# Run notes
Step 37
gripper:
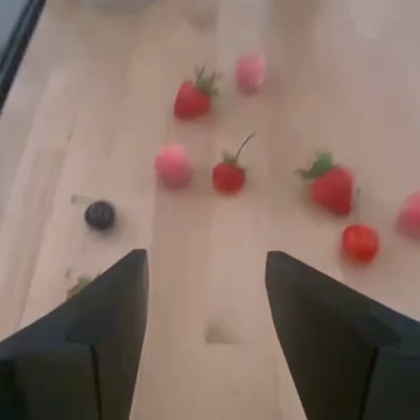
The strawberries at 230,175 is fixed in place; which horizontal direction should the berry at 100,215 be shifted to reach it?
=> Right
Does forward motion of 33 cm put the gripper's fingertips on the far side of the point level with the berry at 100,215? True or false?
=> True
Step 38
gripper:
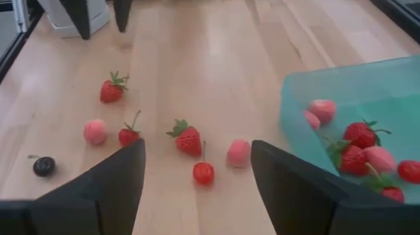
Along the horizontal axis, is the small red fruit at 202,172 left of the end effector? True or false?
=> False
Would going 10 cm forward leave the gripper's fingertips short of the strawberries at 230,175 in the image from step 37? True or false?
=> True
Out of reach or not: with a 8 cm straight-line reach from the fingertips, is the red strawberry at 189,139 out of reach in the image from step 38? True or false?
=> True
